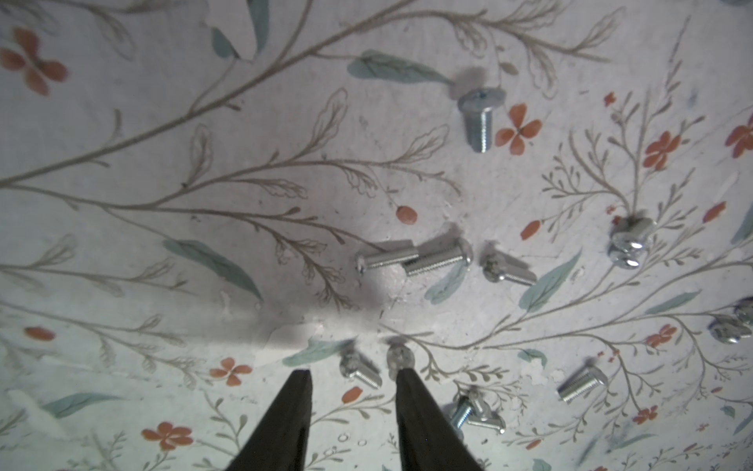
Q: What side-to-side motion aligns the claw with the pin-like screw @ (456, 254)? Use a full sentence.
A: With respect to the gripper tips, the lateral displacement of the pin-like screw @ (456, 254) is 3.6cm to the right.
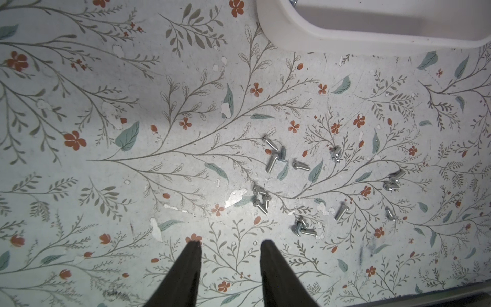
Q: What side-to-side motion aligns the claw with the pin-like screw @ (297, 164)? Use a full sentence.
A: With respect to the gripper tips, the lateral displacement of the pin-like screw @ (297, 164) is 7.6cm to the right.
